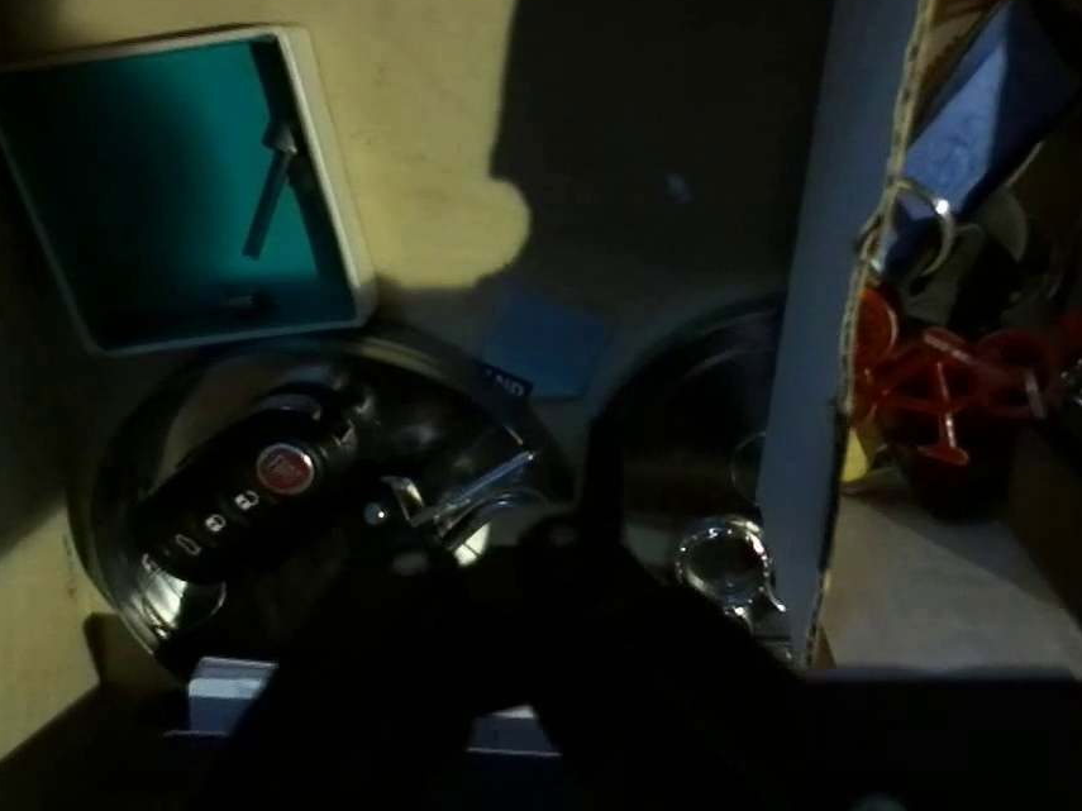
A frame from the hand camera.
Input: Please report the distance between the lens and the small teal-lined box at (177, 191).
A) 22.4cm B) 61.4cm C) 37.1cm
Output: A
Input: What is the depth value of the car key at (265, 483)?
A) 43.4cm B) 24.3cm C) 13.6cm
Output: B
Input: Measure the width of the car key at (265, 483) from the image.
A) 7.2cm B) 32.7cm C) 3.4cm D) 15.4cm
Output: C
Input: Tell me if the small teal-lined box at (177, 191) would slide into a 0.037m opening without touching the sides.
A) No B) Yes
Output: A
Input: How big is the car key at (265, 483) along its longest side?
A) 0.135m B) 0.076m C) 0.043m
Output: B
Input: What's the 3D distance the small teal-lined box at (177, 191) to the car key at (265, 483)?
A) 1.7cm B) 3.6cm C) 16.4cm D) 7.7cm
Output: D
